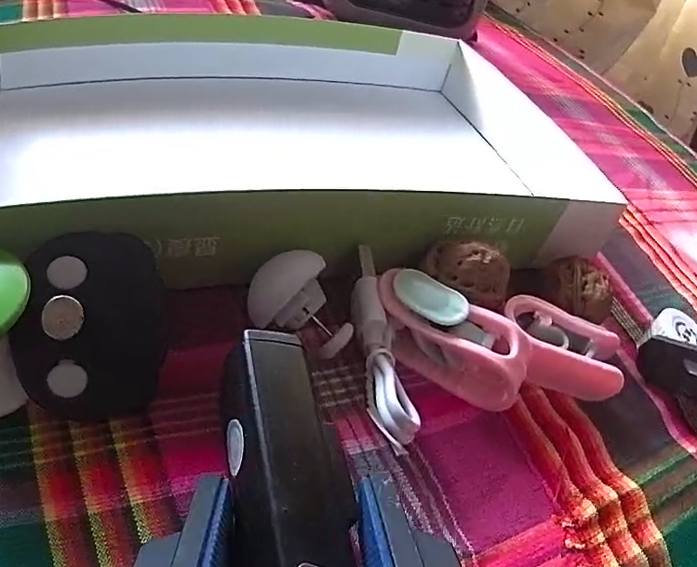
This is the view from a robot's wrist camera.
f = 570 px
Checking: how far is the white plug at pixel (289, 293) from my camera right now? In inches, please. Format: JSON
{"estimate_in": 5.9}
what's the real distance the point at (489, 99) to the open green-and-white box at pixel (257, 223)
In inches, please. Format: JSON
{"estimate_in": 7.0}
Checking: how far is the point at (19, 12) from the white plug at pixel (289, 293)? In inches, please. Format: JSON
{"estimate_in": 12.1}
Camera distance of the open green-and-white box at pixel (257, 223)? In inches, please. Format: JSON
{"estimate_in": 6.2}
Range to the point at (489, 99)? In inches, please. Format: JSON
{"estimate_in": 11.0}
I'd like the distance from the camera to the point at (19, 12). In inches, please. Format: JSON
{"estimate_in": 11.8}
Which has the lower depth value, the point at (134, 230) or the point at (386, 17)? Format: JSON
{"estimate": "point at (134, 230)"}
What is the range offset of the point at (444, 282) behind the point at (158, 306)? In inches, please. Format: JSON
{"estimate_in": 1.4}
